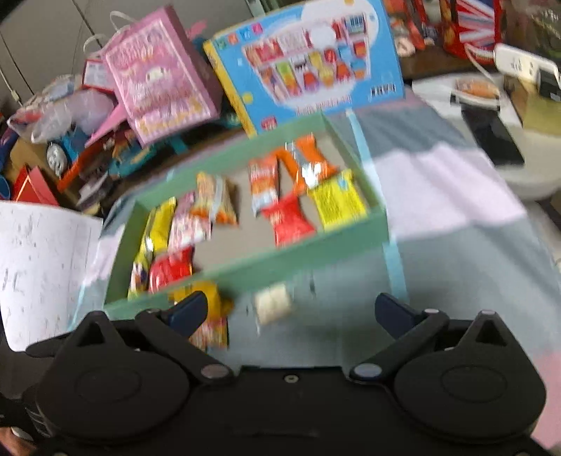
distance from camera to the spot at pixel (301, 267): 0.26 m
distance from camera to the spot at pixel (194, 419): 0.04 m
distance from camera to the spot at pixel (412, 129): 0.35 m
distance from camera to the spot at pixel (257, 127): 0.50 m
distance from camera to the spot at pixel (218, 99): 0.50 m
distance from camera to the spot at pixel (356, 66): 0.40 m
